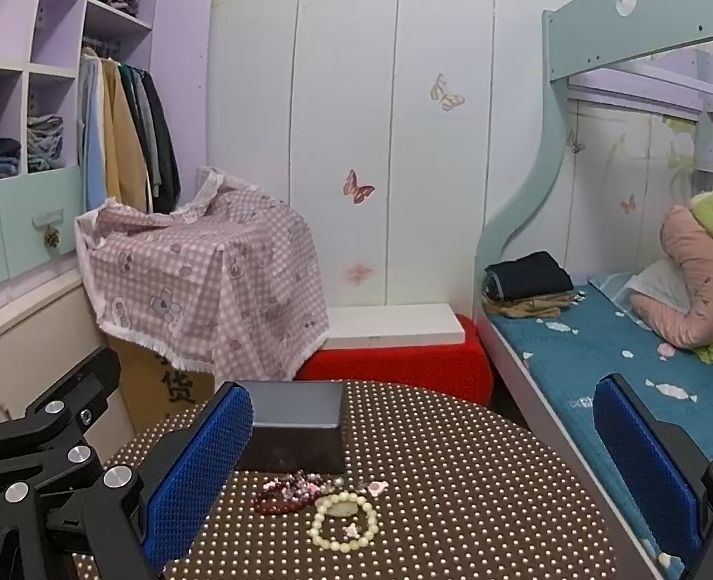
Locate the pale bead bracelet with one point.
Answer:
(343, 522)

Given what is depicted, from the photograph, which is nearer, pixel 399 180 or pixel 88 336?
pixel 88 336

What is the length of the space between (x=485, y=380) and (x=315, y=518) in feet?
4.205

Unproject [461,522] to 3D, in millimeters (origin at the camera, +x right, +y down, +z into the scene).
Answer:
(96, 232, 365)

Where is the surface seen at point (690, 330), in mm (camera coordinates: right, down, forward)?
(1104, 154, 1092)

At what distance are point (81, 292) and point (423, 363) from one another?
3.769 ft

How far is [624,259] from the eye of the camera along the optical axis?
1.725 metres

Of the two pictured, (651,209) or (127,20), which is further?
(651,209)

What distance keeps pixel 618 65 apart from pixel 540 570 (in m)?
1.470

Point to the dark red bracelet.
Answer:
[289, 494]

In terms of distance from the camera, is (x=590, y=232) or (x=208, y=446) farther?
(x=590, y=232)

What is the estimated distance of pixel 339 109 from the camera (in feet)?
5.162

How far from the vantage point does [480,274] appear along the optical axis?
174.3 cm

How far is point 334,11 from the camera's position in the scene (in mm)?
1442

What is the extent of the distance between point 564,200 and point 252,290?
135.4 cm

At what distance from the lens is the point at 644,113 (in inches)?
58.94

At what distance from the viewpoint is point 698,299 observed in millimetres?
1081

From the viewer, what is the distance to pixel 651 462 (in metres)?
0.073

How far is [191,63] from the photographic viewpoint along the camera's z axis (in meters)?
1.446
